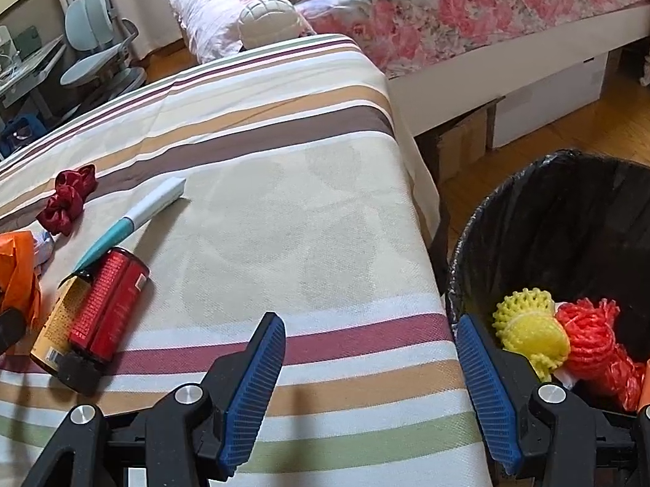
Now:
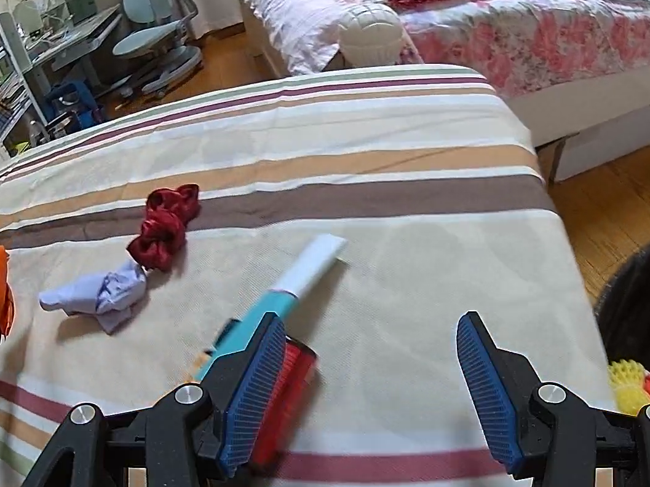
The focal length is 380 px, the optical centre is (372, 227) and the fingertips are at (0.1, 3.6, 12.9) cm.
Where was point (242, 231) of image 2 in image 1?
[121, 193]
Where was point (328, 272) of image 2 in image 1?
[169, 207]
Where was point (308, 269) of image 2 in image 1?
[146, 202]
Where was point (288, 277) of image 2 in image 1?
[131, 211]
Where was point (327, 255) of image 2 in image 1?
[166, 191]
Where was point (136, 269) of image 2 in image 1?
[44, 235]
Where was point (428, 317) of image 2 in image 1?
[242, 230]
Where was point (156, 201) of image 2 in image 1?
[61, 180]
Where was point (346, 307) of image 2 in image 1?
[180, 232]
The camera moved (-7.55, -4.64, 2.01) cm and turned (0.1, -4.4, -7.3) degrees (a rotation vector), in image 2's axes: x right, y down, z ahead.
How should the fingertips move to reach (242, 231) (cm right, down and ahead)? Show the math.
Match in image 1: (121, 193)
Lens distortion: too large to triangulate
Depth by eye ≈ 21.3 cm
Right of the camera ≈ -7.6 cm
Down from the camera ≈ 0.3 cm
From the fingertips = (right, down, depth) - fingertips = (-7.6, 0.3, 21.3) - (0.1, 3.6, 12.9) = (-7.7, -3.3, 8.4) cm
Between the fingers? no
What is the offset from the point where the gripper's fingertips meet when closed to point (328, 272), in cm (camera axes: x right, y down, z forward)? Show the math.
Match in image 1: (169, 207)
Lens distortion: too large to triangulate
Depth by eye ≈ 18.8 cm
Right of the camera = (x - centre x) · depth / focal length = (328 - 372) · 18.8 / 380 = -2.2 cm
Down from the camera = (y - centre y) · depth / focal length = (272 - 227) · 18.8 / 380 = 2.2 cm
From the fingertips = (right, down, depth) - fingertips = (-2.2, 2.2, 18.8) - (0.1, 3.6, 12.9) = (-2.3, -1.4, 5.9) cm
Between the fingers? no
